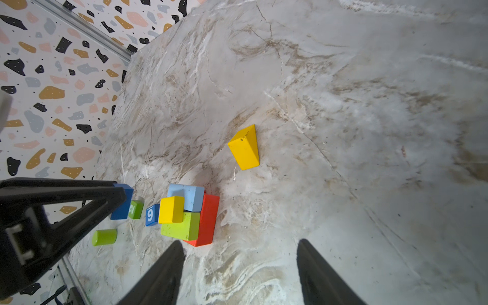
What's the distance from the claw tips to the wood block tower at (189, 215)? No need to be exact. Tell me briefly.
5 inches in a straight line.
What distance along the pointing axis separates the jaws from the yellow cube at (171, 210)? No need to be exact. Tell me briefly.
Close to 4 inches.
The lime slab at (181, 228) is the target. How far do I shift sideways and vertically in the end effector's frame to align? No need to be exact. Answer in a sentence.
The alignment correction needed for the lime slab at (181, 228) in the end effector's frame is 3 inches left and 3 inches down.
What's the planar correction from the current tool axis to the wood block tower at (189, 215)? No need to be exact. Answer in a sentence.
It's 2 inches left and 3 inches down in the gripper's frame.
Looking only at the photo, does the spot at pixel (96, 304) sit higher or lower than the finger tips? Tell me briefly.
In the photo, the spot at pixel (96, 304) appears lower than the finger tips.
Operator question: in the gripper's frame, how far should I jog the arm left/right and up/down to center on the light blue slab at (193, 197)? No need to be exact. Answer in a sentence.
To center the light blue slab at (193, 197) on the tool axis, the gripper moves 2 inches left and 2 inches down.
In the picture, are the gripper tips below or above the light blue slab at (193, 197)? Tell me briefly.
The gripper tips appear below the light blue slab at (193, 197) in the picture.
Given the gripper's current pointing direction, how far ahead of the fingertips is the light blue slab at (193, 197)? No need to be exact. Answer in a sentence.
It's 4 inches.
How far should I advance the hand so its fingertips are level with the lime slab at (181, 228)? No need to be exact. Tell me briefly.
3 inches forward.
